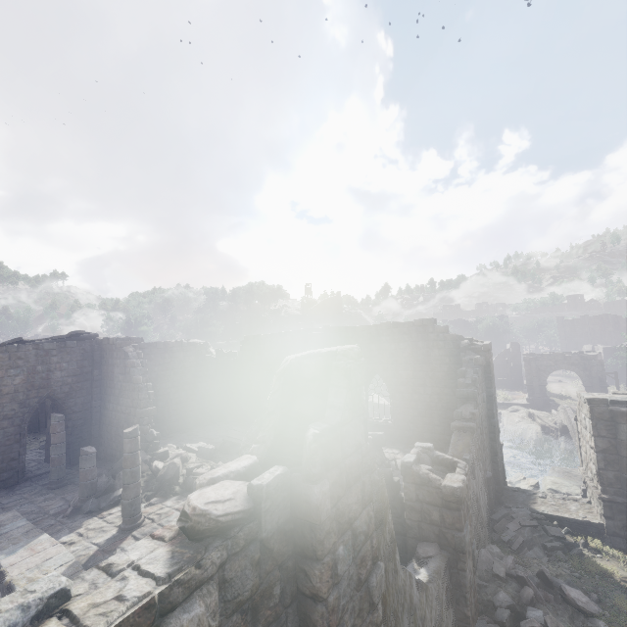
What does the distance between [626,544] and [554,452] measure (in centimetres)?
2091

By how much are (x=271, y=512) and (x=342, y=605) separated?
1368 mm

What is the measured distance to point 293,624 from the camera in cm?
298

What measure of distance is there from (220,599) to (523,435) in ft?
126

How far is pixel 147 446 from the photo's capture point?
1560 cm

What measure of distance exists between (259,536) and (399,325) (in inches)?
654

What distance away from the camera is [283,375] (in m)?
4.39

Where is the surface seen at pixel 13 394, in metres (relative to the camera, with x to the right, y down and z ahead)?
(-15.25, 4.10, 15.92)

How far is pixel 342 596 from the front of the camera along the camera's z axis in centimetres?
318

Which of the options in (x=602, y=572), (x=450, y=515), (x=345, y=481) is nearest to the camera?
(x=345, y=481)

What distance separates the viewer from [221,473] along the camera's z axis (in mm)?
3086

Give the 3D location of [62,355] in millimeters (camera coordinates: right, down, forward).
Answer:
(-14215, 2355, 17734)

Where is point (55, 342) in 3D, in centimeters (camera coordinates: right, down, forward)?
(-1441, 161, 1750)

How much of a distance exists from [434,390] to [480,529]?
7298mm

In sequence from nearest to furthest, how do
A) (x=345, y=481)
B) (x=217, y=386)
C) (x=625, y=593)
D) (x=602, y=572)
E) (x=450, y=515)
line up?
(x=345, y=481) → (x=450, y=515) → (x=625, y=593) → (x=602, y=572) → (x=217, y=386)

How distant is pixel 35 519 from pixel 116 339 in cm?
860

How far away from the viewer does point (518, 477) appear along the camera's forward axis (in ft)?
72.7

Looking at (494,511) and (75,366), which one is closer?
(494,511)

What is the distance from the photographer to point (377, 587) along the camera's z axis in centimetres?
370

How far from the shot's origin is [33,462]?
59.8 feet

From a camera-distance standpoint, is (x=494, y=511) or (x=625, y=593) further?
(x=494, y=511)

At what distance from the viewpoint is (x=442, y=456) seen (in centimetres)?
861

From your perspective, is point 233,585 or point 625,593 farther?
point 625,593
